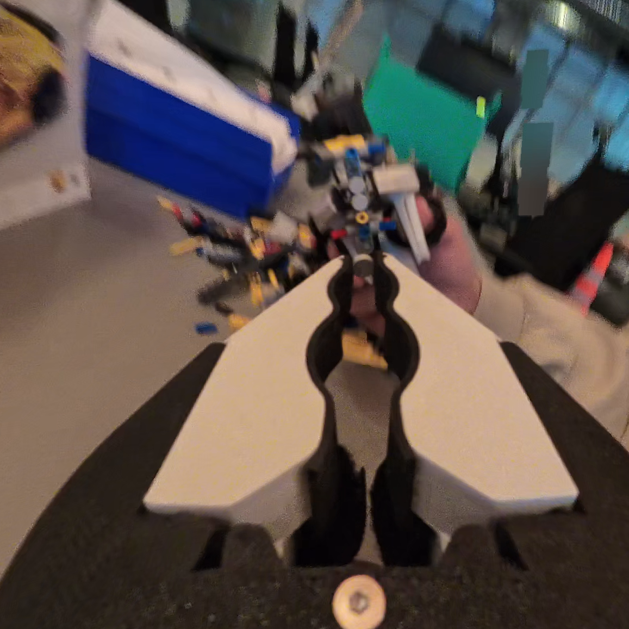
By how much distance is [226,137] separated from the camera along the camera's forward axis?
0.464 meters

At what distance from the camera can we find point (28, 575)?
0.204ft

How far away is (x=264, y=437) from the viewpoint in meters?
0.076

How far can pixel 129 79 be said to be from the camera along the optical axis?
44.9 cm

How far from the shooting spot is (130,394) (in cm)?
26.3

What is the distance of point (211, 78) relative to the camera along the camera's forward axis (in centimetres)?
60.4

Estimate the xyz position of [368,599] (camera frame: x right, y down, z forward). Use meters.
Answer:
(0.007, 0.034, 0.053)

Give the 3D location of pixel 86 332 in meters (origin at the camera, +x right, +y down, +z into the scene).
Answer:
(-0.136, 0.010, 0.290)

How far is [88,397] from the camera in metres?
0.252

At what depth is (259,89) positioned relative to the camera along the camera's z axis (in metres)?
1.457

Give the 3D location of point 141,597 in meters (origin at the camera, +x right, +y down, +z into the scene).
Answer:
(-0.020, 0.034, 0.058)

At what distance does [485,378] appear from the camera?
83 mm
